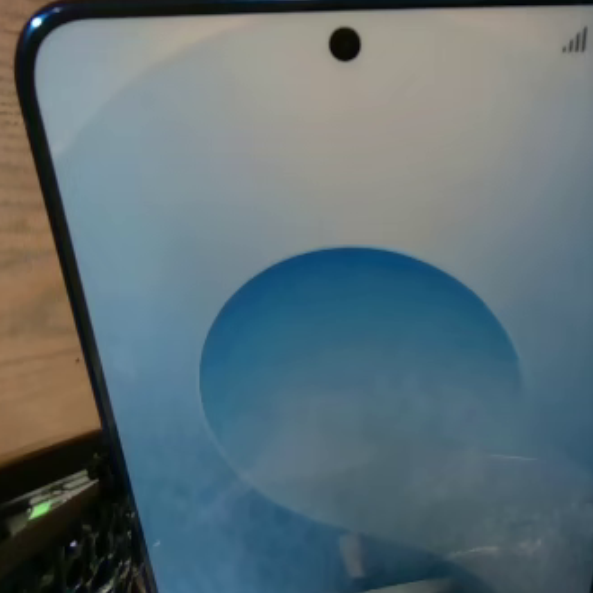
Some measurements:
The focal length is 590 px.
the phone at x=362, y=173 vertical misalignment, end effector frame:
up: 5.7 cm
